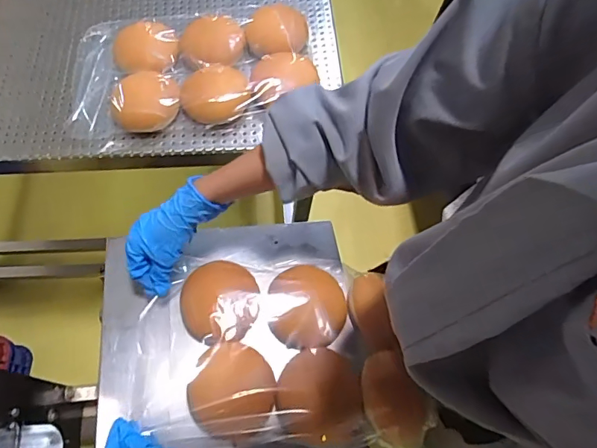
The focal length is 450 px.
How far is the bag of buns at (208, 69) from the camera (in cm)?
67.3
